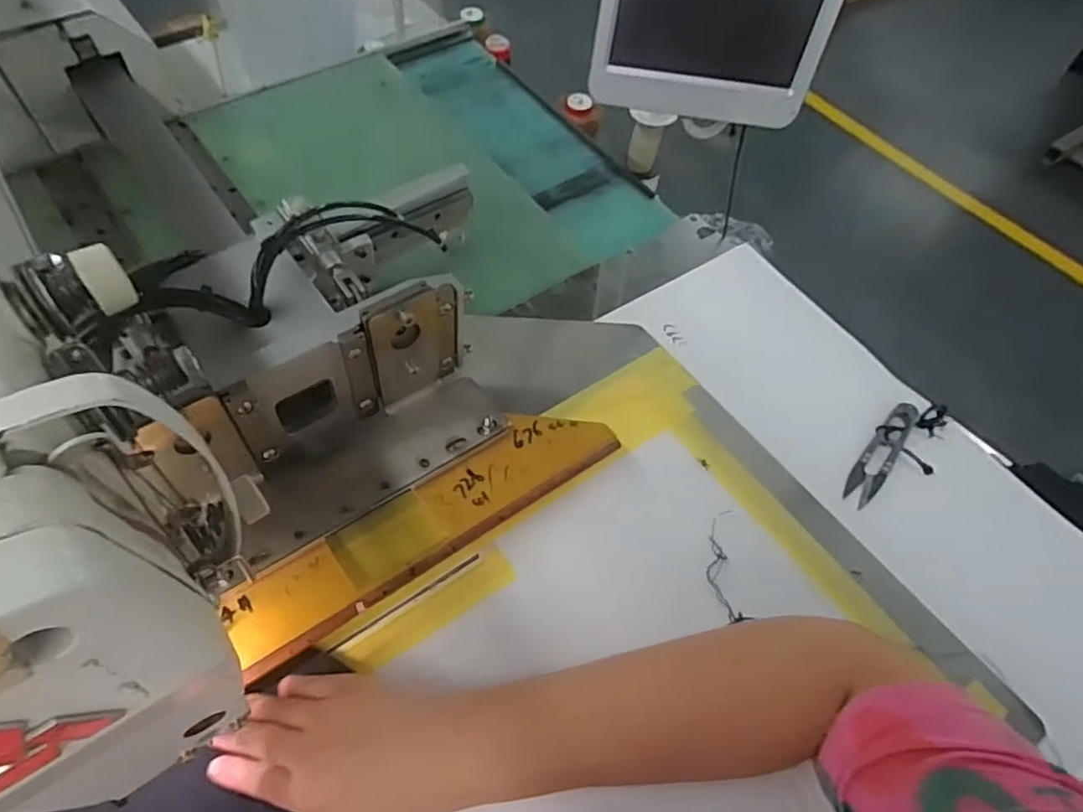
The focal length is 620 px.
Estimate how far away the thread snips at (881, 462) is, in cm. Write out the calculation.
Endpoints: (918, 408), (856, 509)
Real span ≈ 9.0 cm
Span in the image = √((918 − 856)² + (509 − 408)²) = 119 px
Depth = focal length × real span / span in the image = 620 × 9.0 / 119 = 46.9 cm
